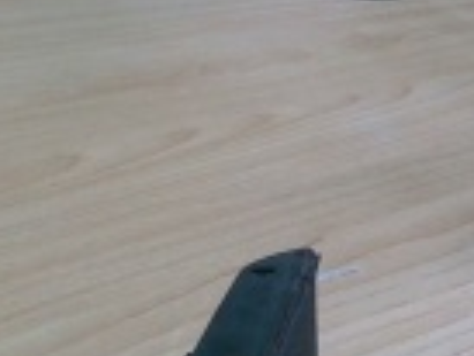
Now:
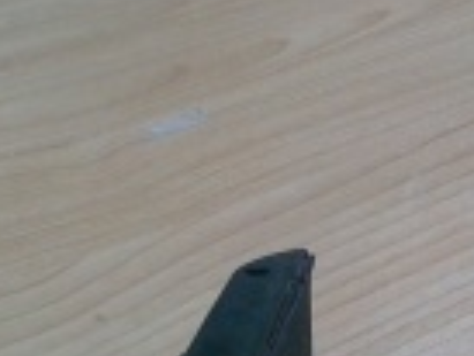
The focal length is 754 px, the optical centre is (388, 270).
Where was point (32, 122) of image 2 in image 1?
out of view
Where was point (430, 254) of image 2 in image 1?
out of view
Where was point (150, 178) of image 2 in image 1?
out of view
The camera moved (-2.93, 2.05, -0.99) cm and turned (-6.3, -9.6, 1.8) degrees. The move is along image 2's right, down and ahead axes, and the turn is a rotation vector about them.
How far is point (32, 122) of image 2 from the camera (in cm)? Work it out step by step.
Match in image 1: out of view, so can't triangulate
Depth: about 26.1 cm
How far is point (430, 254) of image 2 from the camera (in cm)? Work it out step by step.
Match in image 1: out of view, so can't triangulate
Depth: about 20.4 cm
